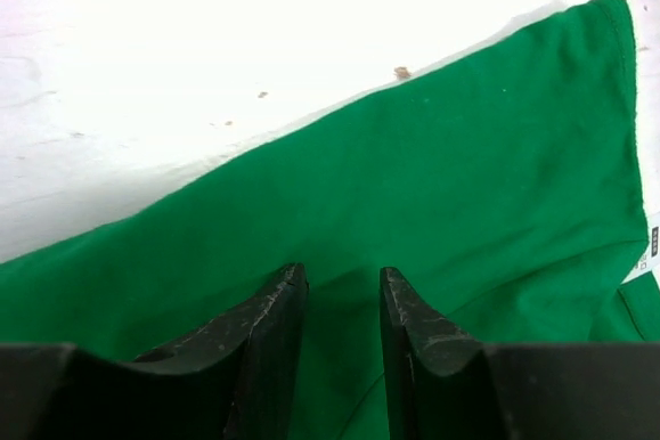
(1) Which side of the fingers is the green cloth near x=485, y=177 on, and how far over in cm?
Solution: right 6.0 centimetres
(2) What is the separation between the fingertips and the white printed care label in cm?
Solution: 17.6 centimetres
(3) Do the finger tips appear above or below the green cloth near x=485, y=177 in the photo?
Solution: below
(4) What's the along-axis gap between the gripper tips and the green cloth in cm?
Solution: 5.6 centimetres
